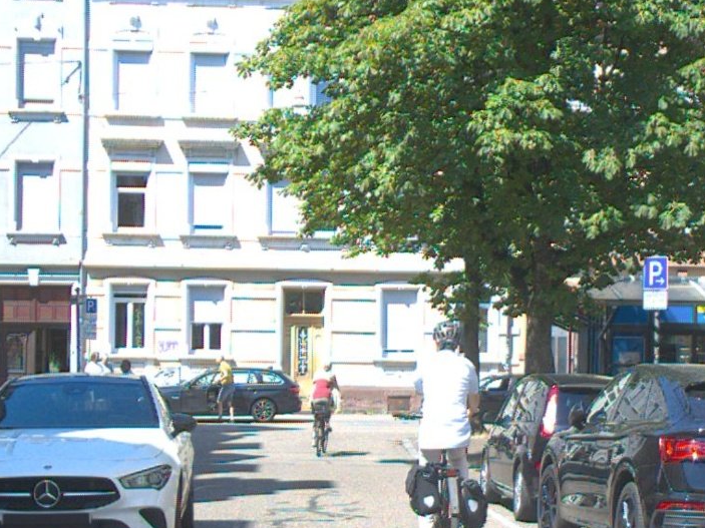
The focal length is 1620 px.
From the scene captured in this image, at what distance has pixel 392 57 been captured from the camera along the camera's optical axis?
2207cm

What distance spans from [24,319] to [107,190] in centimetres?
457

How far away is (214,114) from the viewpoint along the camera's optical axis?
50945 mm

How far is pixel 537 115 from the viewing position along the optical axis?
21149 mm

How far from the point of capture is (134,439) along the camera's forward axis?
12.5m

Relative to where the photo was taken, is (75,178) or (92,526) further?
(75,178)

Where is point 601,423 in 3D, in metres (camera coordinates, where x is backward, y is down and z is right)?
(-13.86, 1.31, 2.15)

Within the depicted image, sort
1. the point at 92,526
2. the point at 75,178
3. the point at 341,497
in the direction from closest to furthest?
the point at 92,526, the point at 341,497, the point at 75,178

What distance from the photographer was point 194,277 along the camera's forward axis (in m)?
50.5

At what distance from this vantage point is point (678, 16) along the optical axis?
2176cm

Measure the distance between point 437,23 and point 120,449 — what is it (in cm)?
1028

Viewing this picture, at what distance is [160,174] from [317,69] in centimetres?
2805

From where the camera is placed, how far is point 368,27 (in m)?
23.9

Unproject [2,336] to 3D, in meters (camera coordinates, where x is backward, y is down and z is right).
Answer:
(-50.33, 2.12, -10.78)

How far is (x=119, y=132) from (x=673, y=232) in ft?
98.3

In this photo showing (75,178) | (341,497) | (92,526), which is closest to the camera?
(92,526)

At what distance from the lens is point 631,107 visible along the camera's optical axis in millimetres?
23275

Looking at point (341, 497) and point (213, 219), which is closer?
point (341, 497)

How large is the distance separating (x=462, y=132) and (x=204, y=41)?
29.8 meters

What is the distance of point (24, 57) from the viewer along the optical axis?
5076cm

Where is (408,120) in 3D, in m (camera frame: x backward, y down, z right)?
(-24.09, -2.02, 0.84)

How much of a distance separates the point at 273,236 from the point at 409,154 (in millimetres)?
28850

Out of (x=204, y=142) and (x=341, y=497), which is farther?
(x=204, y=142)
